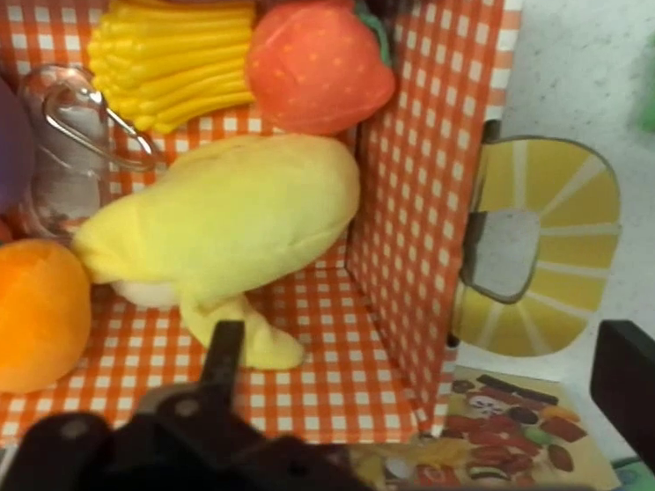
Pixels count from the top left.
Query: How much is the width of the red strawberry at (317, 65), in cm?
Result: 4.8
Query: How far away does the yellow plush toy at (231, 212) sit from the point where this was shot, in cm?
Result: 24.2
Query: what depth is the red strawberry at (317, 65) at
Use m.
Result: 0.221
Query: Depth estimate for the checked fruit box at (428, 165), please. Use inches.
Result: 8.9
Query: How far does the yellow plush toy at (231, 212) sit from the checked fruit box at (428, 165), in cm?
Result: 7.4
